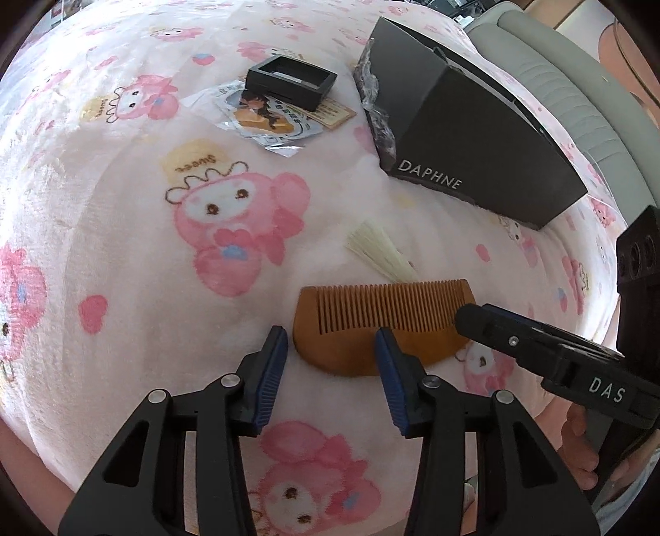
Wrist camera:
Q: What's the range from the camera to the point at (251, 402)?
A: Approx. 7.1 centimetres
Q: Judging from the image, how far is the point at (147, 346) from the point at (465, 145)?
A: Approx. 25.1 centimetres
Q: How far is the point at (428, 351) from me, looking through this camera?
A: Approx. 12.8 centimetres
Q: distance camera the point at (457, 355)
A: Approx. 13.8 centimetres
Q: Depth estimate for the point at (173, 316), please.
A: Approx. 9.1 centimetres
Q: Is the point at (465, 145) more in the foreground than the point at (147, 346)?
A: No
